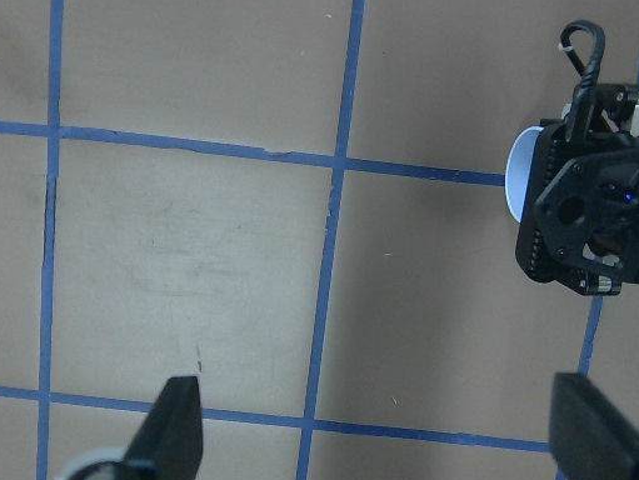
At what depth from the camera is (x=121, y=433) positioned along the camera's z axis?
1.756 ft

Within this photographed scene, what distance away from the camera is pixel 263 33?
0.47 meters

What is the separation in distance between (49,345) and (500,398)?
15.98 inches

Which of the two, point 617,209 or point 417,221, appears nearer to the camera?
point 617,209

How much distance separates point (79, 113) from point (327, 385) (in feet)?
1.03

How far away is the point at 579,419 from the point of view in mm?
125

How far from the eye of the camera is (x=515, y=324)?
51.2 cm

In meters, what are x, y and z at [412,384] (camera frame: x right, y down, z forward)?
(0.083, 0.130, 0.523)

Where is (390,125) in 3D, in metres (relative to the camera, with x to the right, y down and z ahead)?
(0.059, -0.095, 0.485)

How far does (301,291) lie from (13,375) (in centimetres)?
27.0

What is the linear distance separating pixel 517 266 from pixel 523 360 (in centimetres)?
8.6

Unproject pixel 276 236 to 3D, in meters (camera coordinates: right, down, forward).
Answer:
(-0.036, -0.003, 0.502)

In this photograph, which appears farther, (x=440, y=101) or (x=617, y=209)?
(x=440, y=101)

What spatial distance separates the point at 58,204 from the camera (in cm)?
50.0

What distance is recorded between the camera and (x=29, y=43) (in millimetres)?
479

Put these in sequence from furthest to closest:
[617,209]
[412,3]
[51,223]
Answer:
[51,223], [412,3], [617,209]

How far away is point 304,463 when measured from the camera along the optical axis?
538mm

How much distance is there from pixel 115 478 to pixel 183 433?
3.0cm

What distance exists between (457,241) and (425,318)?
73mm

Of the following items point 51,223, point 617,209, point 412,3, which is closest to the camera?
point 617,209

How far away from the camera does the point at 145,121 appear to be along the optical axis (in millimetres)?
488

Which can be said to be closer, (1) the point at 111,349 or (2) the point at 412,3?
(2) the point at 412,3

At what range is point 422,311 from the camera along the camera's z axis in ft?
1.68
